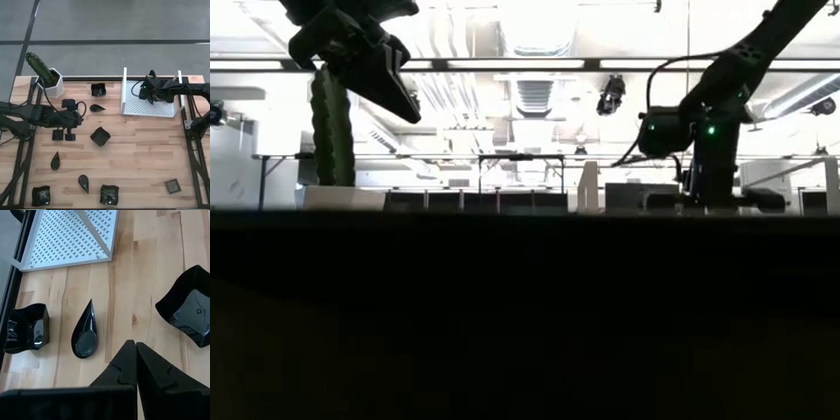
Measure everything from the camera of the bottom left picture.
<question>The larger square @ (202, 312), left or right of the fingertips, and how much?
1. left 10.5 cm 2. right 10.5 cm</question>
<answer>2</answer>
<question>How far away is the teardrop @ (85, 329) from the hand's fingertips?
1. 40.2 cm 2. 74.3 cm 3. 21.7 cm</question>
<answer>3</answer>
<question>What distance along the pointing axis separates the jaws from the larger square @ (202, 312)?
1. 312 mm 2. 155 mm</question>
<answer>2</answer>
